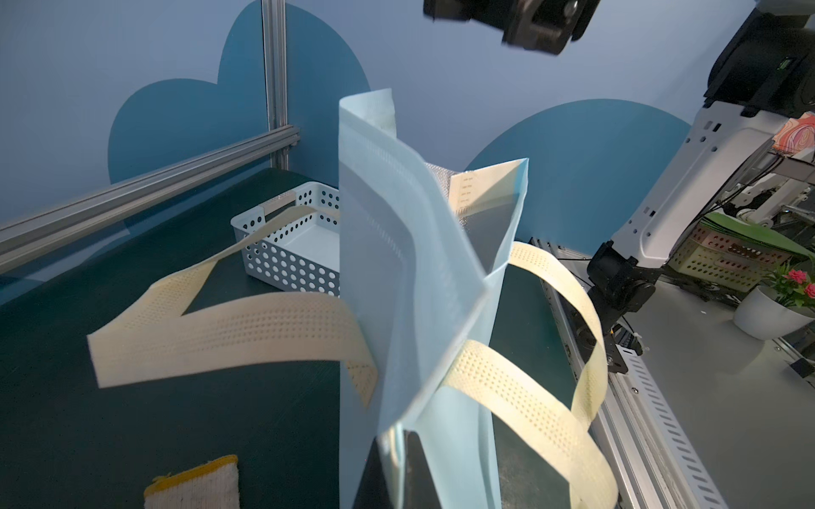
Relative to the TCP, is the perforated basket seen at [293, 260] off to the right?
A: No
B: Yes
A: No

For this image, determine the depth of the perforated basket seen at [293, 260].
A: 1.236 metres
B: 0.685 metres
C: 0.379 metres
C: 0.379 metres

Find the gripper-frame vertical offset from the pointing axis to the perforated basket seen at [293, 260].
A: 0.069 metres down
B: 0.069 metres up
A: 0.069 metres down

